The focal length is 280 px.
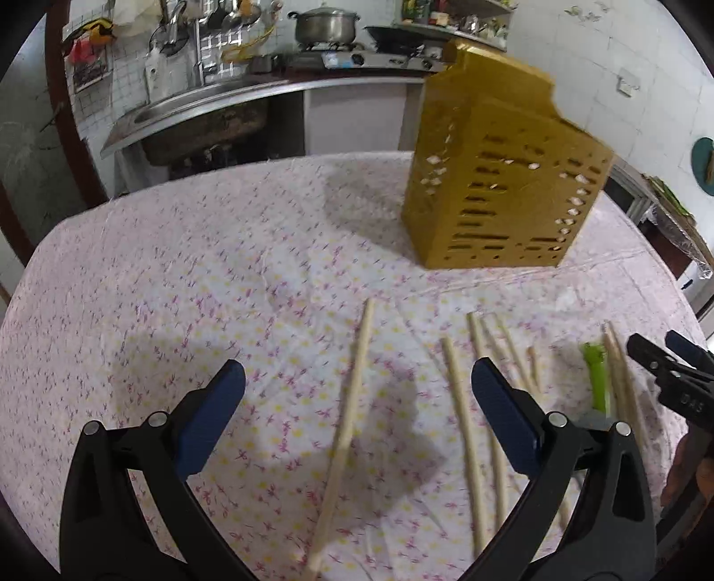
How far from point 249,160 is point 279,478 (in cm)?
125.2

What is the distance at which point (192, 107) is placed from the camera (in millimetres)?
508

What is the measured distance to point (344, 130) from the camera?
37.71 inches

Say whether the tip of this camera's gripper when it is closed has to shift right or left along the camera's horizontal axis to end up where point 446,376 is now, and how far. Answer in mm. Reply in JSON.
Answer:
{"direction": "right", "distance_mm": 53}

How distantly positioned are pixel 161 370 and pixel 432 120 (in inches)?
9.49

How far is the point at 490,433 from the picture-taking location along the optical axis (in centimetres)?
12.7

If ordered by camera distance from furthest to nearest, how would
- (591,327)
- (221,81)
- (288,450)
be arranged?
(221,81) → (591,327) → (288,450)

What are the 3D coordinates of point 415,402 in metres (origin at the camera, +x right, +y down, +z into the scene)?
(0.033, 0.065, 0.140)

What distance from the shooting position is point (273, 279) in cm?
18.5

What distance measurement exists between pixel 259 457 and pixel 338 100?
1.038m

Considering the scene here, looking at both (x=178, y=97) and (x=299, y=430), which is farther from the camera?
(x=178, y=97)

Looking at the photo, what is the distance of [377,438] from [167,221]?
0.859ft

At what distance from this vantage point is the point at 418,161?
0.645 feet

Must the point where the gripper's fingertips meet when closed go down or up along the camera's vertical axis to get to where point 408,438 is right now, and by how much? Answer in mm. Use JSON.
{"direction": "down", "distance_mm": 46}

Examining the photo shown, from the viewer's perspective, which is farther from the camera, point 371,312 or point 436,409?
point 371,312

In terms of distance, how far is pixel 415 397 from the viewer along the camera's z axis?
0.465 feet

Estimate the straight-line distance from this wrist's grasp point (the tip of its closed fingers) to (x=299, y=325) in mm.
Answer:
50

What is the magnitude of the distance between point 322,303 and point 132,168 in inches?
29.91

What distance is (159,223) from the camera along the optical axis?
22.2cm

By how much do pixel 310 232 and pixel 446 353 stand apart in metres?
0.138

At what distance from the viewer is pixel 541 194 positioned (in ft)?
0.515

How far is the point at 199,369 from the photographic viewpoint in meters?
0.141

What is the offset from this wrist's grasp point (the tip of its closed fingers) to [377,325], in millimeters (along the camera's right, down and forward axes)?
(13, -10, 39)

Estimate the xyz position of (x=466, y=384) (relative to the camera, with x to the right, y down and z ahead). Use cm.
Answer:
(6.5, 5.9, 14.7)

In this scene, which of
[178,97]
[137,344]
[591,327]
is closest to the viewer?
[137,344]

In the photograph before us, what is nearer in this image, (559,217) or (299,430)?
(299,430)

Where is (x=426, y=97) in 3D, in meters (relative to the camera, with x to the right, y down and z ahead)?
(0.050, -0.134, 0.161)
